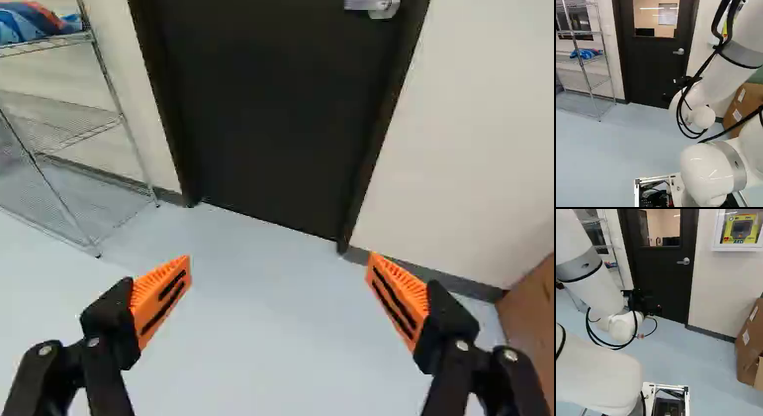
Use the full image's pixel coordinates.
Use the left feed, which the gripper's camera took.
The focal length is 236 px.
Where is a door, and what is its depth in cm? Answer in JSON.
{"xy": [265, 87], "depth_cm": 90.6}
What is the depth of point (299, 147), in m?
1.001
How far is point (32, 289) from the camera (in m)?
0.984
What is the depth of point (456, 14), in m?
0.552
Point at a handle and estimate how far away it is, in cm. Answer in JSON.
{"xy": [374, 1], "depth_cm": 59.7}
